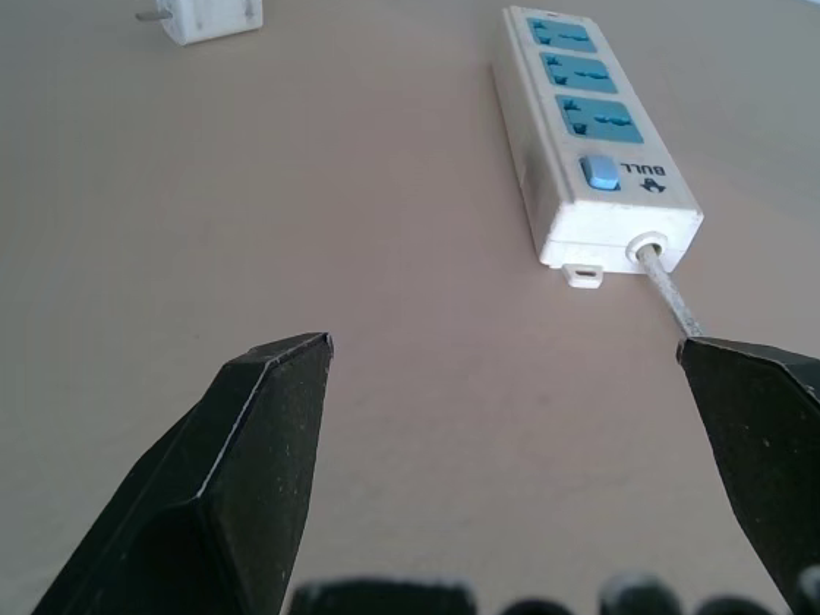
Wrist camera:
Input: If arms enter from the left and right edges of the photo and the nearer arm always does the grasp, should the right arm take the power strip?
Output: yes
Input: Would a gripper nudging the power strip straight to the image's closest side edge push it left or right?
Output: right
